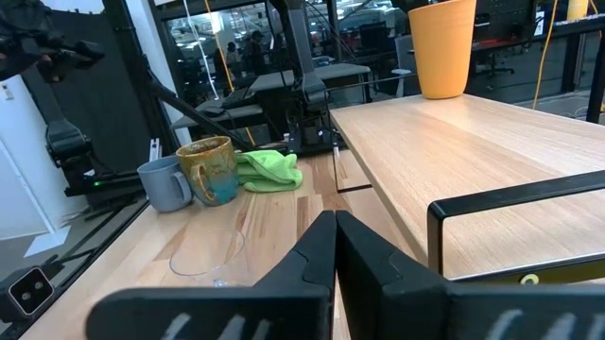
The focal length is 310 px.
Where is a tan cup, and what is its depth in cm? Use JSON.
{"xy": [441, 22], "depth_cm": 40.1}
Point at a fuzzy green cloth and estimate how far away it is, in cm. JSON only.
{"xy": [269, 175], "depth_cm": 62.5}
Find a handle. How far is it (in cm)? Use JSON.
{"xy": [180, 178], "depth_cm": 56.8}
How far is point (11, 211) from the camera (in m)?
2.861
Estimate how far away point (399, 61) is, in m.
3.539
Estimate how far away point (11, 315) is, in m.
0.358
